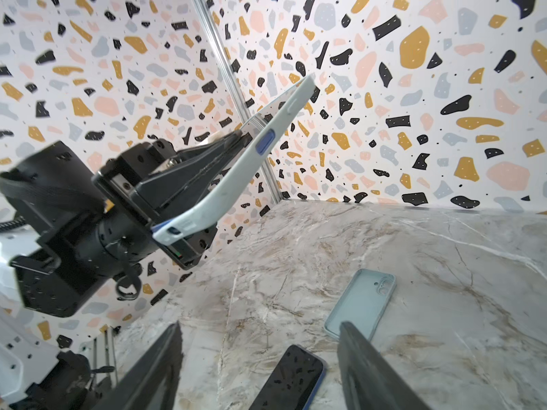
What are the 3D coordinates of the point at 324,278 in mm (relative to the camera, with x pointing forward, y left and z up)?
(504, -108, -147)

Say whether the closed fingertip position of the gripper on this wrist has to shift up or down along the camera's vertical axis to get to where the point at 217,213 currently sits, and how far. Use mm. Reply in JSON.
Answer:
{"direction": "up", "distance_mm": 47}

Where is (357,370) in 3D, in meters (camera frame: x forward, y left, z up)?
(0.080, -0.028, -0.052)

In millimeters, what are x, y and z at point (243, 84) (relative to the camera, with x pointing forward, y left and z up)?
(839, 111, 415)

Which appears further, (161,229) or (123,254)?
(123,254)

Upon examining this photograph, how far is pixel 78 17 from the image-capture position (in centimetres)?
60.0

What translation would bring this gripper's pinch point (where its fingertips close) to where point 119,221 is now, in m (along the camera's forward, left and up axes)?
(0.090, 0.124, 0.037)

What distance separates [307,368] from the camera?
1.151ft

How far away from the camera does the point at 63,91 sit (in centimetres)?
58.8

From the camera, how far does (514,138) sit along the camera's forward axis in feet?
1.44

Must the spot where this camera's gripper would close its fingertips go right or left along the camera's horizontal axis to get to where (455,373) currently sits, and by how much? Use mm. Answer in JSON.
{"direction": "right", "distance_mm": 223}

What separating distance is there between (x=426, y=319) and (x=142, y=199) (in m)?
0.41

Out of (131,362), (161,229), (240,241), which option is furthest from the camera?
(240,241)

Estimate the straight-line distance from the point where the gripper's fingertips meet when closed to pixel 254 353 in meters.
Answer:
0.38

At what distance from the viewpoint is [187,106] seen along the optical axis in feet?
2.58

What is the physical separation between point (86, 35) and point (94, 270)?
731 millimetres

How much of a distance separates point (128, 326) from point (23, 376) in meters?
0.34

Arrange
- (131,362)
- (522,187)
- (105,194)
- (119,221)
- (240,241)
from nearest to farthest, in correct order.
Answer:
(105,194)
(119,221)
(522,187)
(131,362)
(240,241)

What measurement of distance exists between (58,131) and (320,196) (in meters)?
0.81

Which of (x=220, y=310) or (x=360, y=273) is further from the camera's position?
(x=220, y=310)

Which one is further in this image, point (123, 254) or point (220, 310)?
point (220, 310)

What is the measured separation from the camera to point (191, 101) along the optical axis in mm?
792

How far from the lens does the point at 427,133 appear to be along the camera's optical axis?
1.733 ft

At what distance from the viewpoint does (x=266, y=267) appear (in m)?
0.62

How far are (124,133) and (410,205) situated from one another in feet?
2.78

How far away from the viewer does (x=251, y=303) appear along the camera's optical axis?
526 mm

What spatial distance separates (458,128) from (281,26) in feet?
1.62
